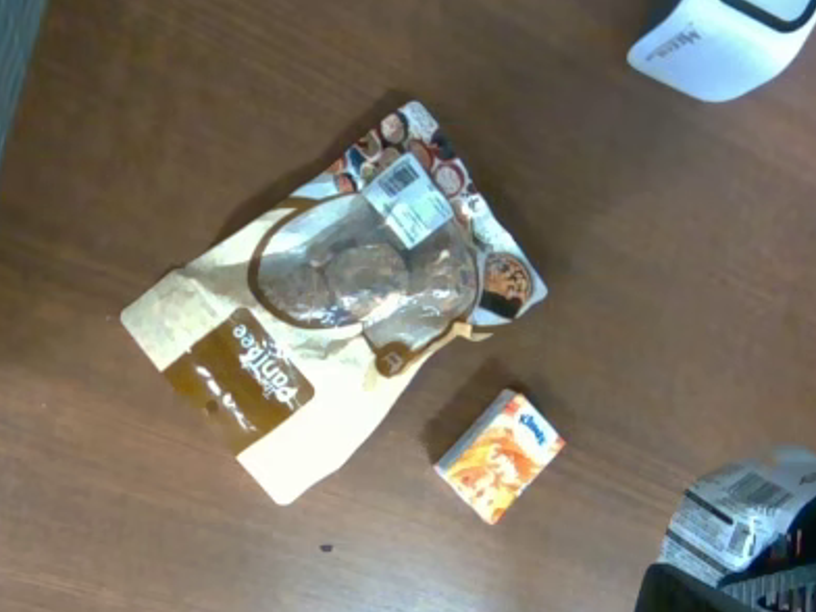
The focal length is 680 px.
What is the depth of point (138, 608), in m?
0.431
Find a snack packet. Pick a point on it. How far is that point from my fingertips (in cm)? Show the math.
Where the fingertips would meet: pixel (303, 607), depth: about 9.5 cm
Snack packet: pixel (290, 332), depth: about 40.8 cm
Forward = object depth - fingertip depth = 40.8 - 9.5 = 31.3 cm
Right of the fingertips: about -1.1 cm
Down from the fingertips: about -5.6 cm
Distance = sqrt(forward^2 + right^2 + down^2) = sqrt(31.3^2 + (-1.1)^2 + (-5.6)^2) = 31.8 cm
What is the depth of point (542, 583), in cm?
48.8
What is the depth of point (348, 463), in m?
0.451
